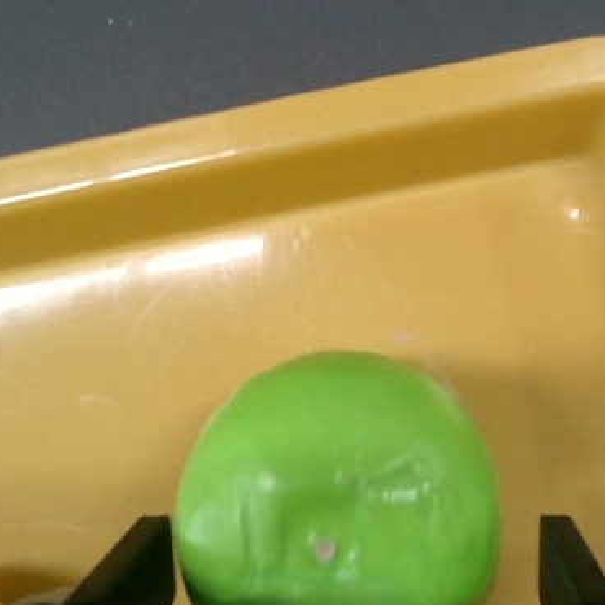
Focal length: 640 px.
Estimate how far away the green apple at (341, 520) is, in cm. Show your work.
Physical span ≈ 6.6 cm
Edges: (174, 520), (499, 520)
Apparent span = 499 - 174 = 325 px
Distance = focal length * physical span / apparent span = 640 * 6.6 / 325 = 13.0 cm
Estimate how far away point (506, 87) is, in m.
0.159
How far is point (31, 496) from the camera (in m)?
0.189
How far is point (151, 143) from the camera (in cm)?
15.9
